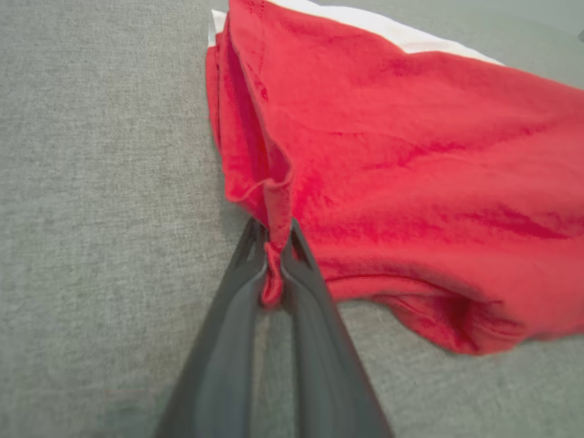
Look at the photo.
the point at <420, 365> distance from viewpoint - 9.9 centimetres
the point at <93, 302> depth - 7.6 centimetres
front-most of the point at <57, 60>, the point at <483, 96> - the point at <57, 60>
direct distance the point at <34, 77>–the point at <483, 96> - 21.5 centimetres
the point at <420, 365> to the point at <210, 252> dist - 7.6 centimetres
